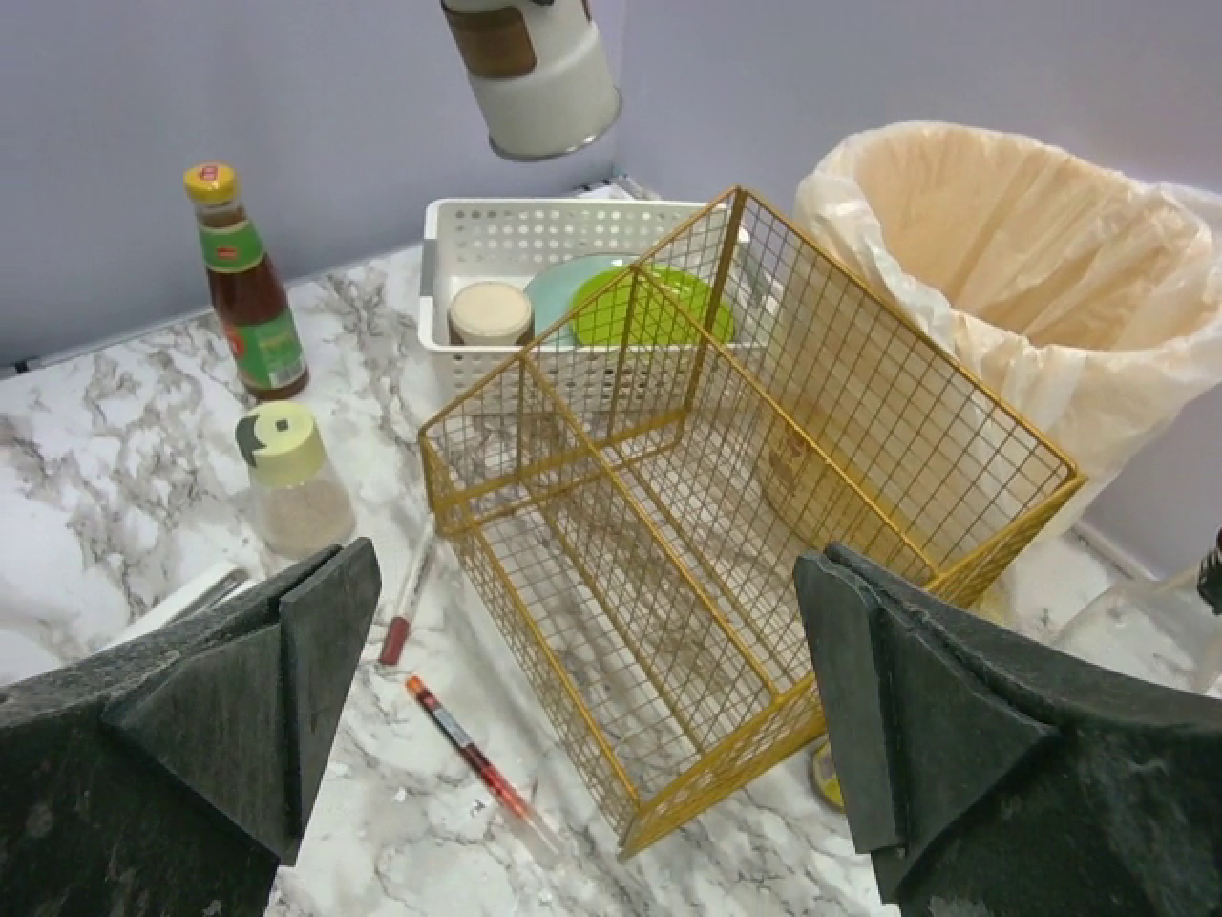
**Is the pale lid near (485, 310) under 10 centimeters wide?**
Yes

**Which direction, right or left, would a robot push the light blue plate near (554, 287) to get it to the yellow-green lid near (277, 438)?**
Left

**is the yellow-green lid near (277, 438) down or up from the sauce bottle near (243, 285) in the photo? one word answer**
Down

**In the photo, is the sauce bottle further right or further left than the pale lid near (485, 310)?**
Left

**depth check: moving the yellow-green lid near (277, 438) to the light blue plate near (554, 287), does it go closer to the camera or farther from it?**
Farther

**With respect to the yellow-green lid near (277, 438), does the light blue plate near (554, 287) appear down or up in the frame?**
Up

